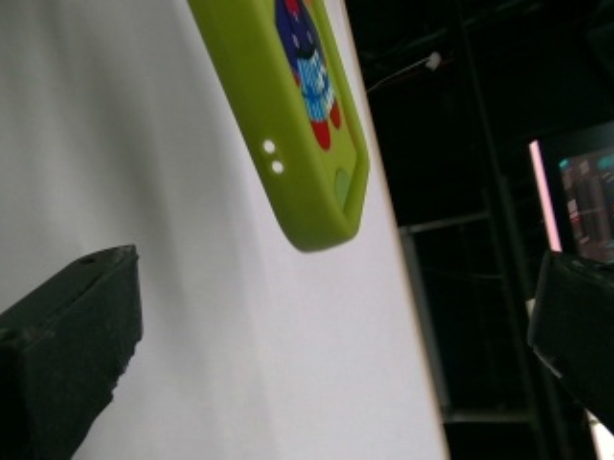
How far is pixel (x=96, y=43) from me, looking through this camera, in centimetres? Leave out the unit. 15.2
How far is it from pixel (x=162, y=137) over to pixel (x=106, y=344), in centimetres? Leave out the unit. 12.1
Let me know the depth of pixel (x=66, y=334). Use centimetres. Leave out the unit. 6.0
What is the depth separation between pixel (x=106, y=344) and pixel (x=144, y=317), the farther of the two, in centimetres? Leave out the unit. 7.6
